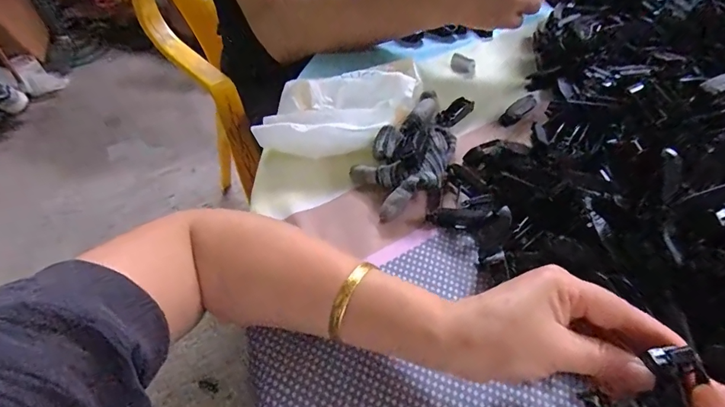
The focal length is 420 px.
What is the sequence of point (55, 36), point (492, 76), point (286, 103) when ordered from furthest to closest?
point (55, 36) > point (492, 76) > point (286, 103)

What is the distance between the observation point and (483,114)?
467mm

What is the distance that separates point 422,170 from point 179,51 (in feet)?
3.20

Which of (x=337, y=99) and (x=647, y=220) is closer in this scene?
(x=647, y=220)

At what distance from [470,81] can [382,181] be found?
215mm

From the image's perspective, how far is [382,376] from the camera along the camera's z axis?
28.7cm

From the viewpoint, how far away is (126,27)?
7.227ft

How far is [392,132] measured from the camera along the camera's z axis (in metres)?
0.39

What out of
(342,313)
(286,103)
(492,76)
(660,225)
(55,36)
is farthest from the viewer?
(55,36)

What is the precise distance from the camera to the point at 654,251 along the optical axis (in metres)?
0.29

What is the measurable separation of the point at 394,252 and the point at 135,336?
0.20m

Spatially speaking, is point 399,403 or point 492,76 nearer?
point 399,403

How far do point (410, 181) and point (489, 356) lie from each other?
17.5cm

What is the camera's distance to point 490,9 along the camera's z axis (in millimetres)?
485

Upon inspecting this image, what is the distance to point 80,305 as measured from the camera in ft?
0.70

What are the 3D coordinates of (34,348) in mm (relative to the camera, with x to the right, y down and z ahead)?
(-149, 66, 189)

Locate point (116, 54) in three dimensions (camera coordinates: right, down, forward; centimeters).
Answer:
(-129.5, -78.4, 220.2)

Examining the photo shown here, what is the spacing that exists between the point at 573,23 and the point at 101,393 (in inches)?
23.66

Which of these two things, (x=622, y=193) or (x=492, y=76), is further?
(x=492, y=76)

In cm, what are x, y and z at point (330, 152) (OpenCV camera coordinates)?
(-3.2, -5.2, 42.1)

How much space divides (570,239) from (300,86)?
0.30m

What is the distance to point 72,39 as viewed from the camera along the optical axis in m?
2.28

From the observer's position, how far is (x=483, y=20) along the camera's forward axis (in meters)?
0.50
